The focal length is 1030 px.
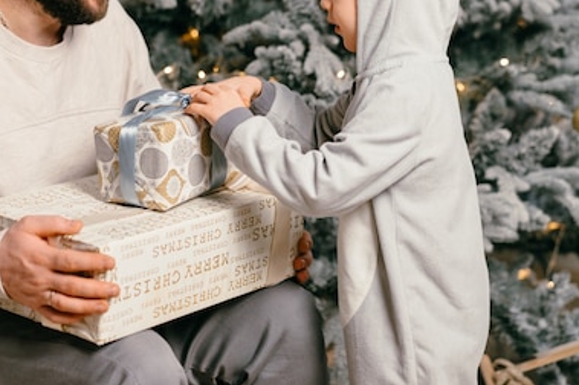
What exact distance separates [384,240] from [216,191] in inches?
9.6

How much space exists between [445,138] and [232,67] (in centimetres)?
95

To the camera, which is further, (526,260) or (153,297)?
(526,260)

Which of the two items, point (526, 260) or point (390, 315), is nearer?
point (390, 315)

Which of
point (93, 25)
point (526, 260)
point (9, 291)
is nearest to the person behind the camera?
point (9, 291)

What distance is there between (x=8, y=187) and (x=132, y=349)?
341 mm

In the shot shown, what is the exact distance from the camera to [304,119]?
1.54m

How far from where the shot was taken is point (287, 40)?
2049 mm

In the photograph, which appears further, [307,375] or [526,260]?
[526,260]

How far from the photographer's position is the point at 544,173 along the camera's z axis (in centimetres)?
214

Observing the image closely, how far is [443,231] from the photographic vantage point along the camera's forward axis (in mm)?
1370

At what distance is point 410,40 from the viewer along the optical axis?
1.35 metres

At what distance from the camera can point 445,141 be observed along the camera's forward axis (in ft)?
4.44

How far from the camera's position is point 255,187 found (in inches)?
57.6

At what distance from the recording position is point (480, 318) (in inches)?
56.5

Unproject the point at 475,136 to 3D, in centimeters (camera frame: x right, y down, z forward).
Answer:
(38, -11, 214)

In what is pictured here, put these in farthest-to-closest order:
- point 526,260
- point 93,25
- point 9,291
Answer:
1. point 526,260
2. point 93,25
3. point 9,291

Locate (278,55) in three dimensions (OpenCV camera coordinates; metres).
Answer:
(-0.02, -0.27, 2.04)

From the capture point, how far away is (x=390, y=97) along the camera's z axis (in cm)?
132

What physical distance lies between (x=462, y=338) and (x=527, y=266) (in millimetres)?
898

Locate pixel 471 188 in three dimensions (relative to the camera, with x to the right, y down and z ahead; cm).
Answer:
(25, -1, 142)

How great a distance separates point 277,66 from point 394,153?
793 mm

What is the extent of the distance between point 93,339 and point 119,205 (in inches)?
7.7
